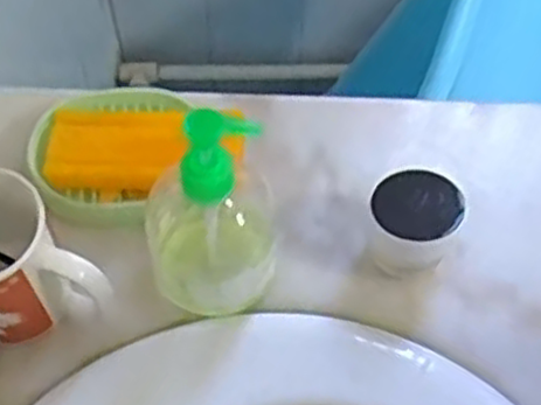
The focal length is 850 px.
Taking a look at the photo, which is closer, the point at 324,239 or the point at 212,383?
the point at 212,383

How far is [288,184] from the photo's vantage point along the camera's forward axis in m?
0.628

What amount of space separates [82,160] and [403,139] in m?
0.243

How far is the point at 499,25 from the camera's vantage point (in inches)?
41.25

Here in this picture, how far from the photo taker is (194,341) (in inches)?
21.27

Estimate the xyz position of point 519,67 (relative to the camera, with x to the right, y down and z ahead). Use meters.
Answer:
(0.301, -0.162, 1.080)

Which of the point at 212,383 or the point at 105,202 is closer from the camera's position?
the point at 212,383

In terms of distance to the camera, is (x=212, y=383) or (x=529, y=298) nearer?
(x=212, y=383)

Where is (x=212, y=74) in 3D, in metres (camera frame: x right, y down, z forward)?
(-0.104, -0.223, 1.508)

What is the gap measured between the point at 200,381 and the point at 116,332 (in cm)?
7.9

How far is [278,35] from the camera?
1.499 metres

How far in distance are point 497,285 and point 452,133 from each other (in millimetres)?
128

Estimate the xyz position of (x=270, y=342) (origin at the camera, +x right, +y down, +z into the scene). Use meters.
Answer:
(0.000, 0.091, 0.548)

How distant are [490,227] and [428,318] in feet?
0.279

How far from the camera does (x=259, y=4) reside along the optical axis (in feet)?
4.736

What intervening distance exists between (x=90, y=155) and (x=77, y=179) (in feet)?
0.064

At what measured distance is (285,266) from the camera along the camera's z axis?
594 mm

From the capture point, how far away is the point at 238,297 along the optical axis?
559mm

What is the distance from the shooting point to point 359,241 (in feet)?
2.002

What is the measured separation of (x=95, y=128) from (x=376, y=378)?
26.0cm

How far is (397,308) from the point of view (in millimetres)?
574
